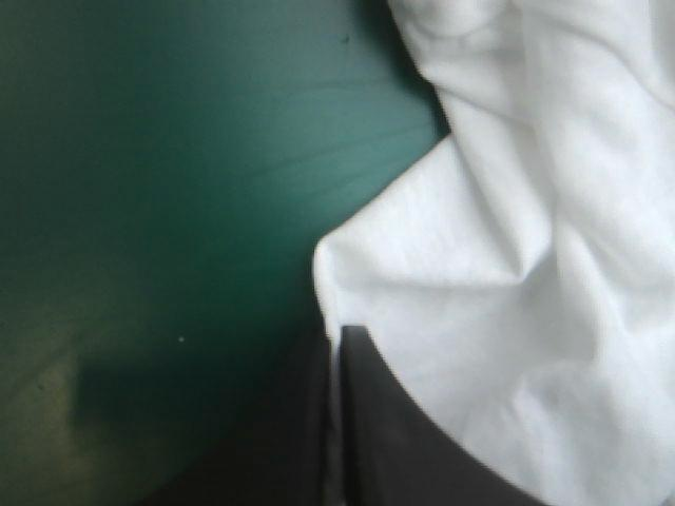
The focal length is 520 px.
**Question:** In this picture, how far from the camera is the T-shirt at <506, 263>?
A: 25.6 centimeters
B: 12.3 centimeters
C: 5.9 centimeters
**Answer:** B

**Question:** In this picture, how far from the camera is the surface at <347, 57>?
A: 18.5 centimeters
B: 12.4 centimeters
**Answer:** B

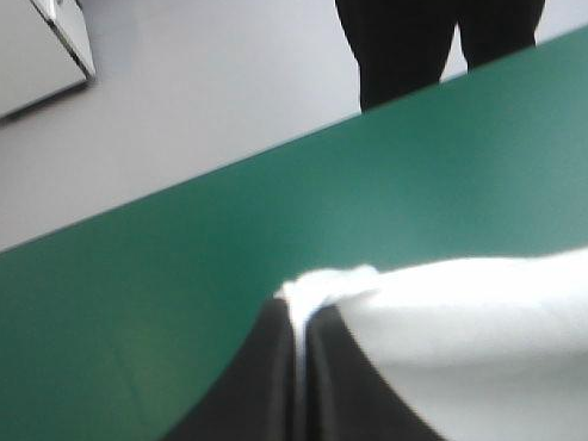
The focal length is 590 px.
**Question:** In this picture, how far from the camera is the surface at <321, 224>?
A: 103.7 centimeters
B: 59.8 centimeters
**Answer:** B

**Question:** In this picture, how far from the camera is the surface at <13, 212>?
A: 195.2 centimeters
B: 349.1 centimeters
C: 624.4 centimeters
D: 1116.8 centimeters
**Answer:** A

